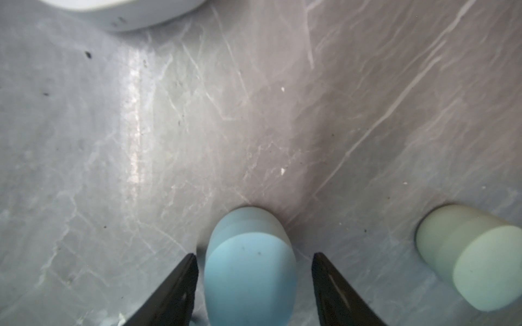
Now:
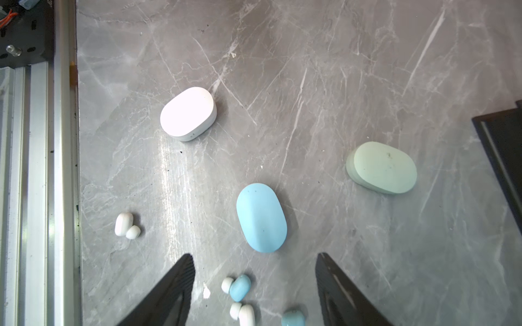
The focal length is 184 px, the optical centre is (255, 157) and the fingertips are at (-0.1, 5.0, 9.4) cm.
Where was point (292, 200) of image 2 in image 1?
[310, 244]
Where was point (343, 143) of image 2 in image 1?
[443, 183]
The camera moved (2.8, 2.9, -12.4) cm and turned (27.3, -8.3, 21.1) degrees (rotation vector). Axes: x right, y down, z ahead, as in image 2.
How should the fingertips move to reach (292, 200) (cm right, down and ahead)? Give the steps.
In image 1: (310, 244)
Lens distortion: small
With the camera's turn undone = (310, 244) rotated by (-27.3, 8.3, -21.1) degrees = (440, 357)
Parallax in y = 357 − 200 = 157 px
Pixels from centre = 357 − 157 = 200 px
Depth = (focal length × move down − pixels from centre × move ahead) ÷ parallax = (184 × 2.9 − 200 × (-12.4)) ÷ 157 = (533.6 − (-2480)) ÷ 157 = 3013.6 ÷ 157 = 19.2 cm
Right of the camera ≈ 3.9 cm
Down from the camera ≈ 4.2 cm
From the fingertips = (right, down, depth) − fingertips = (3.9, 4.2, 19.2) − (-0.1, 5.0, 9.4) = (4.0, -0.8, 9.8) cm
Between the fingers? no
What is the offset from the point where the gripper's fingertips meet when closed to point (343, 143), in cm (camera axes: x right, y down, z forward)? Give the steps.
In image 1: (443, 183)
Lens distortion: small
With the camera's turn undone = (443, 183) rotated by (-27.3, 8.3, -21.1) degrees = (547, 193)
Parallax in x = 547 − 343 = 204 px
Pixels from centre = 547 − 255 = 292 px
Depth = (focal length × move right − pixels from centre × move ahead) ÷ parallax = (184 × 2.8 − 292 × (-12.4)) ÷ 204 = (515.2 − (-3620.8)) ÷ 204 = 4136 ÷ 204 = 20.3 cm
Right of the camera = (x − centre x) × depth ÷ focal length = (343 − 255) × 20.3 ÷ 184 = 9.7 cm
Down from the camera = (y − centre y) × depth ÷ focal length = (143 − 157) × 20.3 ÷ 184 = -1.5 cm
From the fingertips = (right, down, depth) − fingertips = (9.7, -1.5, 20.3) − (-0.1, 5.0, 9.4) = (9.8, -6.5, 10.9) cm
Between the fingers? no
